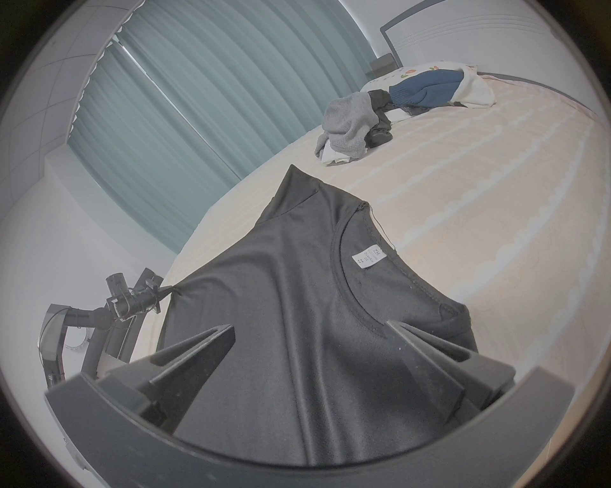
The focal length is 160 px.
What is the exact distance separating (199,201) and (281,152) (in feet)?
3.979

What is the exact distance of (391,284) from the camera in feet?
0.456

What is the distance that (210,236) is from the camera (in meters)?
0.647

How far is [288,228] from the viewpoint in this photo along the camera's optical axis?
29.6cm

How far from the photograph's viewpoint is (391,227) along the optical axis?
180mm

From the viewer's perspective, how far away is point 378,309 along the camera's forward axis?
13.2 centimetres

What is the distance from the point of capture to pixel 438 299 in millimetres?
106

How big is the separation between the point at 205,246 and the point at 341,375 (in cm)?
66.4

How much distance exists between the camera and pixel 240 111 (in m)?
1.110

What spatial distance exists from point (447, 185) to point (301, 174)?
0.280 metres

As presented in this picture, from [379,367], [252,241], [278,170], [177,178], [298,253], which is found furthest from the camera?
[177,178]

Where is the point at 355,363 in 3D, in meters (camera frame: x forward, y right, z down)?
(0.113, 0.042, 0.098)

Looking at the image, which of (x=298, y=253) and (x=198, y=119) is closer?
(x=298, y=253)

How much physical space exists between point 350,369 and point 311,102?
1647mm

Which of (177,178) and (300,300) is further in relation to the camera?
(177,178)

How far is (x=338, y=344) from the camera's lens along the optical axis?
13.2 centimetres

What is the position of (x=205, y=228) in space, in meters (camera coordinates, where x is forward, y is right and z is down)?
(0.860, -0.573, -0.089)

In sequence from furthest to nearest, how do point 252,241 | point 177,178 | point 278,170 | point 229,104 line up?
point 177,178 → point 229,104 → point 278,170 → point 252,241

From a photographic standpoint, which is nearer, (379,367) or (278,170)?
(379,367)

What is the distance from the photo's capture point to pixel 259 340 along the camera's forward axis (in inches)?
7.03

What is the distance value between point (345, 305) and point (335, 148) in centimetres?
33.7

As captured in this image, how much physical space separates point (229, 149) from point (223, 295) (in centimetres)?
152.4

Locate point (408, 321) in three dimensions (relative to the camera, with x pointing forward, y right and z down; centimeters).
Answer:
(11.0, 8.3, 6.3)
